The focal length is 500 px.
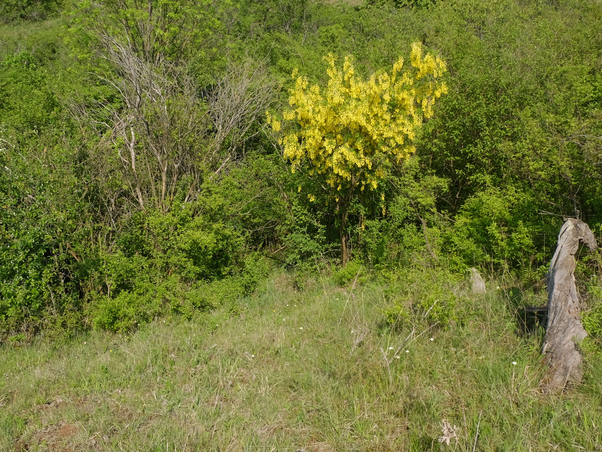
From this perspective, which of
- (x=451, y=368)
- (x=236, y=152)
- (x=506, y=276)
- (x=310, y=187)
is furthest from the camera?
(x=236, y=152)

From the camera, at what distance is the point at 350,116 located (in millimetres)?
7618

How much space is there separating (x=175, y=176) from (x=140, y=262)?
196cm

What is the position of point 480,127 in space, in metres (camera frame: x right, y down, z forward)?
(3.30, -1.83, 9.30)

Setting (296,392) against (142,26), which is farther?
(142,26)

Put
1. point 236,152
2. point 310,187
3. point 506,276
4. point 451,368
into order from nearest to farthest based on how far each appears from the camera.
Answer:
point 451,368, point 506,276, point 310,187, point 236,152

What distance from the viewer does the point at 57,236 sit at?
851 centimetres

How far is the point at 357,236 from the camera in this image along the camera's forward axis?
361 inches

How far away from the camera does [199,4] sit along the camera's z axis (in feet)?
50.0

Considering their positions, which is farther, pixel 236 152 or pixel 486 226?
pixel 236 152

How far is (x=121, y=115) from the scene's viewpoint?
1138 cm

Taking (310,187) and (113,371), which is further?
(310,187)

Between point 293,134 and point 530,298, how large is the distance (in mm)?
4264

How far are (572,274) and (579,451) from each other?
1.63 metres

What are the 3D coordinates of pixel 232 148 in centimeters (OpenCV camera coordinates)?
(-154, -175, 1118)

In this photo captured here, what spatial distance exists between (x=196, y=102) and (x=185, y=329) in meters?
5.28

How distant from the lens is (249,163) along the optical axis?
11072 mm

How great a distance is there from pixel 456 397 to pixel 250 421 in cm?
172

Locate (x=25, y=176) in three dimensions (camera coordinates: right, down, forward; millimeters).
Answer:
(-4921, -885, 8709)

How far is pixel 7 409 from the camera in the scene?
15.3 feet

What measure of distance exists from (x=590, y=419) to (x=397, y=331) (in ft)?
6.79

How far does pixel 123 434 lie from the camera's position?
415 centimetres

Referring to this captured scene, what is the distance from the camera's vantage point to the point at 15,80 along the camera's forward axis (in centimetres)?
1742
